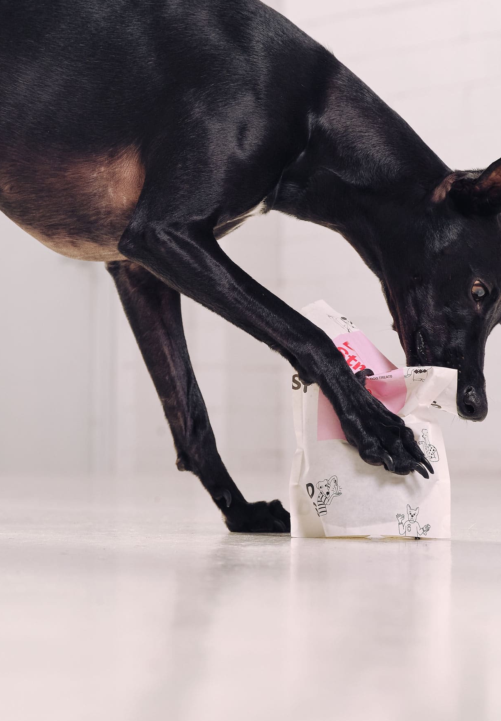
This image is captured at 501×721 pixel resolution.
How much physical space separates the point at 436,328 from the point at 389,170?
297 mm

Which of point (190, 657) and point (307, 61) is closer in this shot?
point (190, 657)

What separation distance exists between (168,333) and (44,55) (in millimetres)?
569

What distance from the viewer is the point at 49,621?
139 centimetres

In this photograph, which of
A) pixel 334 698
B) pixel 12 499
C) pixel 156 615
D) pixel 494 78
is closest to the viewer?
pixel 334 698

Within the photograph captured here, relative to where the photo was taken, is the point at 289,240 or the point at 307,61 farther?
the point at 289,240

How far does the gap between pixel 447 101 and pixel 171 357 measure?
5372 mm

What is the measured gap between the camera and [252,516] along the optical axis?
8.97 ft

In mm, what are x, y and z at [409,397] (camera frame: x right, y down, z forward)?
(260, 59, 2525)

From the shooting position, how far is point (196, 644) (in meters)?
1.27

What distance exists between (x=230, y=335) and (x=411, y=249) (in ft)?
19.0

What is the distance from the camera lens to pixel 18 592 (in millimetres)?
1636

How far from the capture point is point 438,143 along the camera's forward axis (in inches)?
313

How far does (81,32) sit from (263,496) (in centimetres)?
283

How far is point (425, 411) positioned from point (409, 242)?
305 mm

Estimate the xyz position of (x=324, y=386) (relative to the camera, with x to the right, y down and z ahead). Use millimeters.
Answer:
(113, 40, 2366)

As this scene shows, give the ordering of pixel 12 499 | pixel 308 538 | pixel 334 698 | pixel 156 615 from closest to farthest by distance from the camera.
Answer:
1. pixel 334 698
2. pixel 156 615
3. pixel 308 538
4. pixel 12 499

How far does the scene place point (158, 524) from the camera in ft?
10.2

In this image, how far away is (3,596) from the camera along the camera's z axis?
1.60 m

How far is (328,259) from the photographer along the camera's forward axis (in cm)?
846

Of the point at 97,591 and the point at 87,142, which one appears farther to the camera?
the point at 87,142

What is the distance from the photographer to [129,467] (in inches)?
326

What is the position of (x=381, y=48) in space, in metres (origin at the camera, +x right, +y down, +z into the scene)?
(0.71, -1.68, 8.18)
